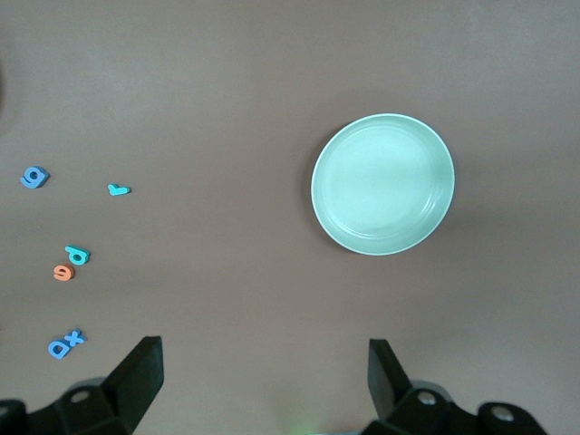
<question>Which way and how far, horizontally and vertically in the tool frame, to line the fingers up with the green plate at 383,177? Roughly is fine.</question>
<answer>right by 14 cm and up by 8 cm</answer>
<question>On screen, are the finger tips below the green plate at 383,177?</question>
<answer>yes</answer>
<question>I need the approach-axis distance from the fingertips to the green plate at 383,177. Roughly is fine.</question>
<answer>35 cm</answer>
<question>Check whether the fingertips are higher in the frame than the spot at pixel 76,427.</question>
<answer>yes</answer>
